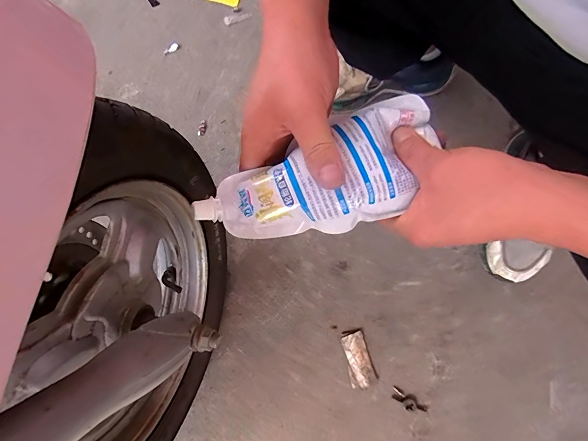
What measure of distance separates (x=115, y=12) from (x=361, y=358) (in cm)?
71.1

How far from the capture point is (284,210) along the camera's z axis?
24.3 centimetres

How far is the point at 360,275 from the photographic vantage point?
0.519 metres

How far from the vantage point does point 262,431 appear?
45.8 cm

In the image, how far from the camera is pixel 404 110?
0.267 m

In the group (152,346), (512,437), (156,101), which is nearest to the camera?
(152,346)

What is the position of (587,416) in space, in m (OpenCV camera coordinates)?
(0.403, 0.269, 0.471)

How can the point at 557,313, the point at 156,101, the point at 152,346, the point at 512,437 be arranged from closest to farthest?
the point at 152,346
the point at 512,437
the point at 557,313
the point at 156,101

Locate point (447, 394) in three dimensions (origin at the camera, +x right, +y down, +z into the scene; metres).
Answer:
(0.215, 0.243, 0.479)

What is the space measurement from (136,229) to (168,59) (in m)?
0.409

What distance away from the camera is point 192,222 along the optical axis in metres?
0.395

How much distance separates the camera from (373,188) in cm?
24.0

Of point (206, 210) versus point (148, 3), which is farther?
point (148, 3)

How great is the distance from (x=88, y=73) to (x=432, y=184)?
0.229m

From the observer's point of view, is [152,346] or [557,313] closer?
[152,346]

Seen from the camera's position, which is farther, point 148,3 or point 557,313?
point 148,3

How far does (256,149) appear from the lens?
253 millimetres

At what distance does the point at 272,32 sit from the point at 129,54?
18.76 inches

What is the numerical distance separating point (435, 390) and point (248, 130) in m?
0.446

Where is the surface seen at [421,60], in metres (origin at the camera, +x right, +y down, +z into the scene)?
(0.186, -0.235, 0.502)

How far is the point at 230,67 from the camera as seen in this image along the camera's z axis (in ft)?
1.976

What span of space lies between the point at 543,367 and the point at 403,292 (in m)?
0.219

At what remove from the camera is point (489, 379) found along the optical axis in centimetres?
48.6
